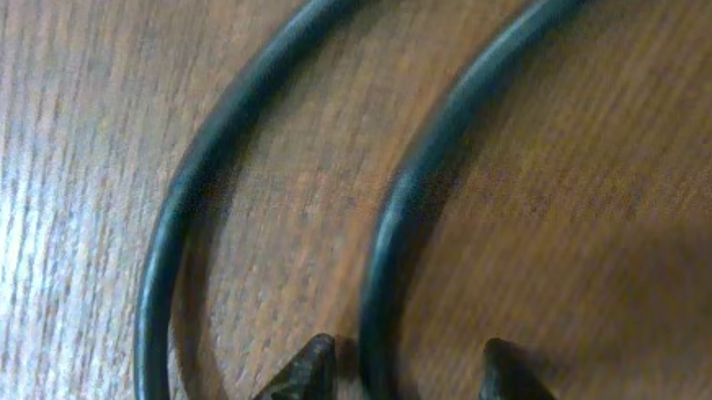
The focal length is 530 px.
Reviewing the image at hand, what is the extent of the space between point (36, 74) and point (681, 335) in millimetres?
126

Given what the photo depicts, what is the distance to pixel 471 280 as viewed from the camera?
3.88 inches

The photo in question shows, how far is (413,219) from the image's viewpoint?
94 mm

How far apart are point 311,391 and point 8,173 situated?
6.8cm

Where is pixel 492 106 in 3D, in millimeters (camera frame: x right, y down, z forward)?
(23, -16, 87)

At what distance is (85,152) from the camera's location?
0.099 m

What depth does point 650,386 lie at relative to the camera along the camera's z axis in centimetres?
10.2

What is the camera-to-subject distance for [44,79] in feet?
0.313

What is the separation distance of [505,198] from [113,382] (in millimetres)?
86

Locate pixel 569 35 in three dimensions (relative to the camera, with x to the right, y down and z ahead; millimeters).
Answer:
(35, -27, 82)

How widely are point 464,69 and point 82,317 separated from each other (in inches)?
3.39

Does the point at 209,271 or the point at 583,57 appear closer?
the point at 583,57

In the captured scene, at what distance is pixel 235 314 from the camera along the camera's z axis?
107mm

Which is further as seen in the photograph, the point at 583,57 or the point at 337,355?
the point at 337,355

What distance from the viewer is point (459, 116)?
86mm

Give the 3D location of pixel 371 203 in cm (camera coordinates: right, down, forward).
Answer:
(0.3, 0.1, 9.6)

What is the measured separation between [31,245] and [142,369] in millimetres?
31

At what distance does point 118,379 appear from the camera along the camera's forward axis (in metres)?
0.113

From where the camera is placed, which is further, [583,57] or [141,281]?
[141,281]

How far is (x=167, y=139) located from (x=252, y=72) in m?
0.021

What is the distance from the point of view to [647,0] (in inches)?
3.12
